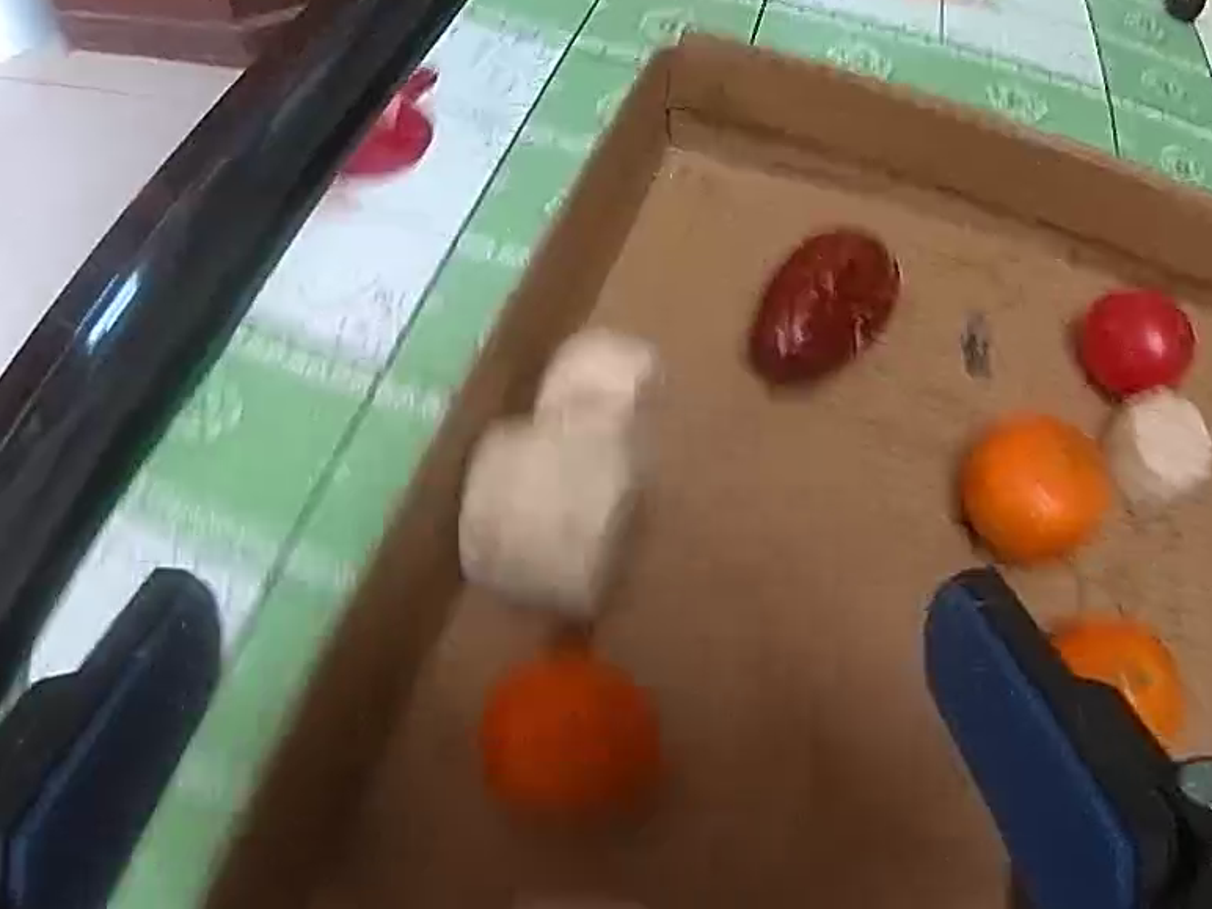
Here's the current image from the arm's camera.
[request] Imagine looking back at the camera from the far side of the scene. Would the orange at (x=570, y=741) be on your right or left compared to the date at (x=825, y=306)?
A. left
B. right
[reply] B.
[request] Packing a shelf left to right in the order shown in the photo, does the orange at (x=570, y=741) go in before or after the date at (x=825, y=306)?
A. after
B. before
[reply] B.
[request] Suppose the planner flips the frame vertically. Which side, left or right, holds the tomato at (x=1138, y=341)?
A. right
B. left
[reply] A.
